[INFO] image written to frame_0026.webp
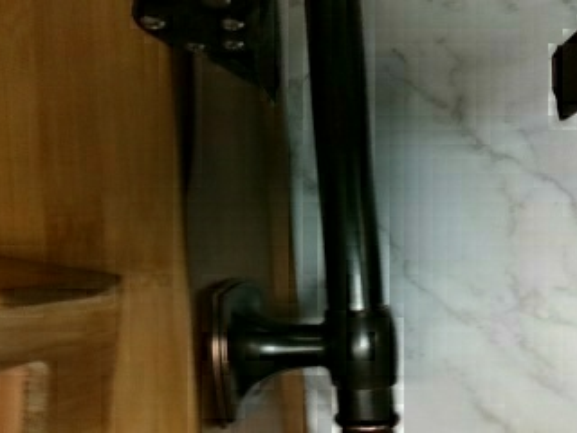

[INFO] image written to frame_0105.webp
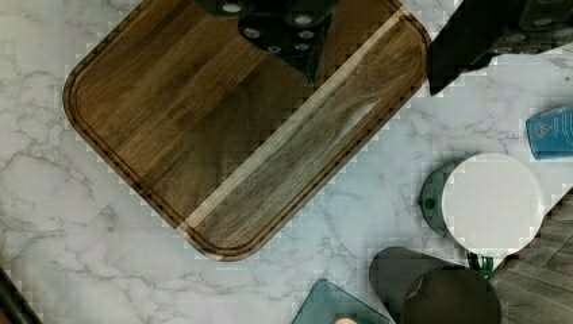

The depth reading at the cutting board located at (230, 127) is 51.2 centimetres.
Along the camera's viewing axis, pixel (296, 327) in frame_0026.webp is 21.1 centimetres out.
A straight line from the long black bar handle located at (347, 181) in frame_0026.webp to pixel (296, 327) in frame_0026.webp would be 5.8 centimetres long.
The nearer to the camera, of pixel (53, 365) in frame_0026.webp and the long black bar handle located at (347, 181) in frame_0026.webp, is pixel (53, 365) in frame_0026.webp.
